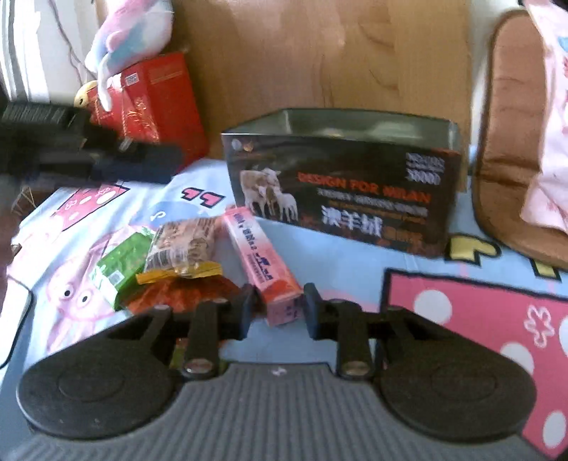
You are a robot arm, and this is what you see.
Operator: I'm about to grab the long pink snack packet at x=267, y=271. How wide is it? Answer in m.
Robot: Just about 0.021 meters.
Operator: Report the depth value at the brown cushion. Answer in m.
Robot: That's 0.212 meters.
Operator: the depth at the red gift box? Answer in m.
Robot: That's 0.331 meters.
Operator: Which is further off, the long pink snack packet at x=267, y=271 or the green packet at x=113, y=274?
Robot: The green packet lies farther out.
